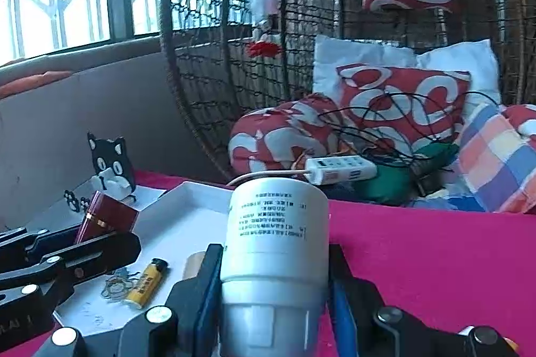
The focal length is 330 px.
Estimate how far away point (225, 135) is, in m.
0.689
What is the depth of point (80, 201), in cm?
48.0
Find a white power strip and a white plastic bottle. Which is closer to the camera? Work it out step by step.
White power strip: at (337, 168), depth ~ 55.4 cm
White plastic bottle: at (275, 252), depth ~ 9.2 cm
Compare the depths: 9.2 < 55.4
Closer to the camera: white plastic bottle
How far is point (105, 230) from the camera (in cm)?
15.2
